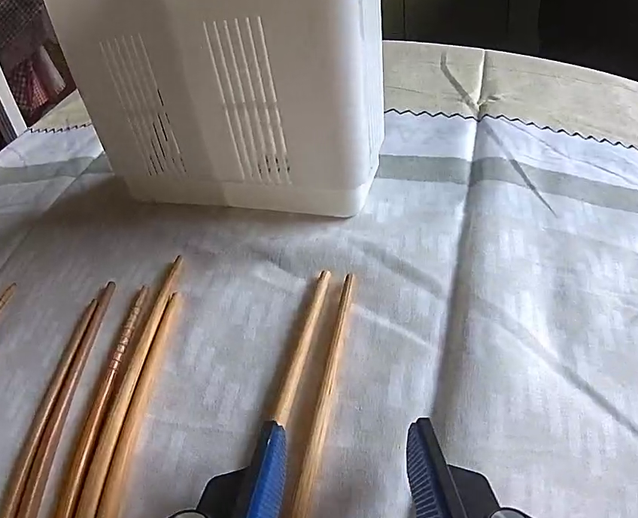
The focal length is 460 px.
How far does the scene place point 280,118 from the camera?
0.177 metres

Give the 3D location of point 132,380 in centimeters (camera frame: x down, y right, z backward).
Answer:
(4.2, -6.9, -15.6)

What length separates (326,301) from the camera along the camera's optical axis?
0.176 metres

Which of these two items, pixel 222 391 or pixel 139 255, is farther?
pixel 139 255

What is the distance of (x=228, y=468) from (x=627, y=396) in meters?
0.138

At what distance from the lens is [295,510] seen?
0.119 metres

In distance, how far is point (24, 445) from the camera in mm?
145

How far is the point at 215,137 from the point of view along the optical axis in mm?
192

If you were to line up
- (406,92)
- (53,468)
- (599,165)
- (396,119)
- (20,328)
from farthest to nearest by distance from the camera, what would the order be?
(406,92), (396,119), (599,165), (20,328), (53,468)

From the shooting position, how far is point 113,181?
0.264 metres

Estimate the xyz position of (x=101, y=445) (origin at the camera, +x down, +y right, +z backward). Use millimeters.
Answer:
(61, -75, -137)

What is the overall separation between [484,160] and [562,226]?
5.9 centimetres

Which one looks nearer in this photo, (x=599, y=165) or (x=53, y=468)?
(x=53, y=468)

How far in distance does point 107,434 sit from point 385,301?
0.112 metres

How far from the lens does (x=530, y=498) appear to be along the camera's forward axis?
0.113 m

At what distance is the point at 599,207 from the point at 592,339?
0.085 metres

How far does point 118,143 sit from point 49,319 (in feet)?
0.300

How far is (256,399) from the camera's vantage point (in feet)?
0.492

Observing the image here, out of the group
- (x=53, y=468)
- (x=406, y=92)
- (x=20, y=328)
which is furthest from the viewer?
(x=406, y=92)

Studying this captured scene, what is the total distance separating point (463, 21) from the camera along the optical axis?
1514mm

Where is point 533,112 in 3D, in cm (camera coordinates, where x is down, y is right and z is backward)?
(-10.0, 13.7, -26.9)

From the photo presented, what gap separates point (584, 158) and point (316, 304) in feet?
0.589

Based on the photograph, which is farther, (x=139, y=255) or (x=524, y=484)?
(x=139, y=255)
